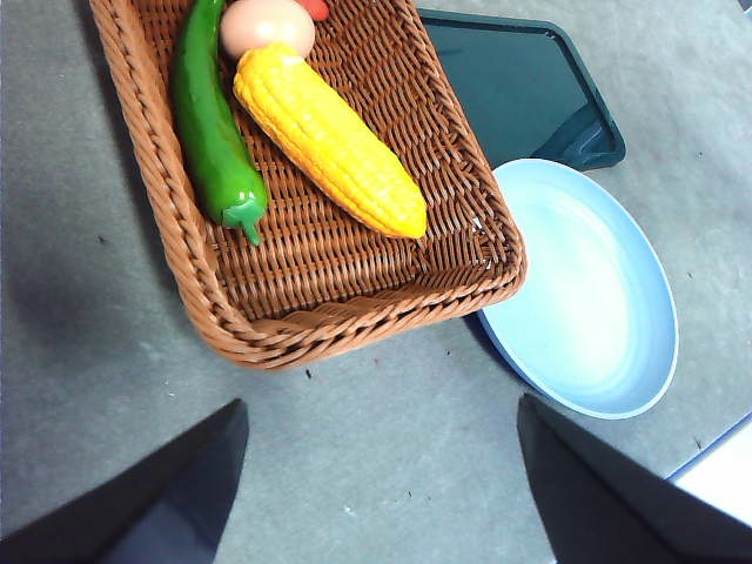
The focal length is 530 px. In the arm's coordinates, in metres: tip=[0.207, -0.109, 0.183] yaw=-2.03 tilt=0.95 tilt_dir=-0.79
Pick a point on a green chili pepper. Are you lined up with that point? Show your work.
Green chili pepper: pixel (233, 196)
Where the gripper would land, going straight down: (240, 506)
Gap right in the image ~ -0.032 m
Gap up in the image ~ 0.136 m
Image right, in the arm's axes = (cos(yaw), sin(yaw)) = (cos(-2.03), sin(-2.03)) = (-0.443, -0.896)
Image up, in the arm's axes = (-sin(yaw), cos(yaw)) = (0.896, -0.443)
Move = gap right * image right + gap up * image up = -0.032 * (-0.443, -0.896) + 0.136 * (0.896, -0.443) = (0.136, -0.032) m
New position = tip + move = (0.207, -0.109) + (0.136, -0.032) = (0.343, -0.141) m
Distance to move = sqrt(0.136**2 + (-0.032)**2) = 0.140 m
Lined up (within 0.02 m)? 0.140 >= 0.02, so no
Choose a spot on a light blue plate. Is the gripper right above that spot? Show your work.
Light blue plate: pixel (589, 331)
Where the gripper would land, going straight down: (240, 506)
Gap right in the image ~ 0.249 m
Gap up in the image ~ 0.135 m
Image right, in the arm's axes = (cos(yaw), sin(yaw)) = (cos(-2.03), sin(-2.03)) = (-0.443, -0.896)
Image up, in the arm's axes = (-sin(yaw), cos(yaw)) = (0.896, -0.443)
Move = gap right * image right + gap up * image up = 0.249 * (-0.443, -0.896) + 0.135 * (0.896, -0.443) = (0.011, -0.283) m
New position = tip + move = (0.207, -0.109) + (0.011, -0.283) = (0.218, -0.392) m
Distance to move = sqrt(0.011**2 + (-0.283)**2) = 0.283 m
Lined up (within 0.02 m)? 0.283 >= 0.02, so no
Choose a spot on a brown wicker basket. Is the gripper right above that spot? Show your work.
Brown wicker basket: pixel (327, 287)
Where the gripper would land, going straight down: (240, 506)
Gap right in the image ~ 0.033 m
Gap up in the image ~ 0.121 m
Image right, in the arm's axes = (cos(yaw), sin(yaw)) = (cos(-2.03), sin(-2.03)) = (-0.443, -0.896)
Image up, in the arm's axes = (-sin(yaw), cos(yaw)) = (0.896, -0.443)
Move = gap right * image right + gap up * image up = 0.033 * (-0.443, -0.896) + 0.121 * (0.896, -0.443) = (0.094, -0.083) m
New position = tip + move = (0.207, -0.109) + (0.094, -0.083) = (0.301, -0.192) m
Distance to move = sqrt(0.094**2 + (-0.083)**2) = 0.125 m
Lined up (within 0.02 m)? 0.125 >= 0.02, so no
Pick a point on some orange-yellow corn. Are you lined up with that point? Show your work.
Orange-yellow corn: pixel (301, 112)
Where the gripper would land, going straight down: (240, 506)
Gap right in the image ~ -0.005 m (measured parallel to the ground, though from here the point appears right of the landing spot)
Gap up in the image ~ 0.195 m
Image right, in the arm's axes = (cos(yaw), sin(yaw)) = (cos(-2.03), sin(-2.03)) = (-0.443, -0.896)
Image up, in the arm's axes = (-sin(yaw), cos(yaw)) = (0.896, -0.443)
Move = gap right * image right + gap up * image up = -0.005 * (-0.443, -0.896) + 0.195 * (0.896, -0.443) = (0.177, -0.082) m
New position = tip + move = (0.207, -0.109) + (0.177, -0.082) = (0.384, -0.191) m
Distance to move = sqrt(0.177**2 + (-0.082)**2) = 0.195 m
Lined up (within 0.02 m)? 0.195 >= 0.02, so no
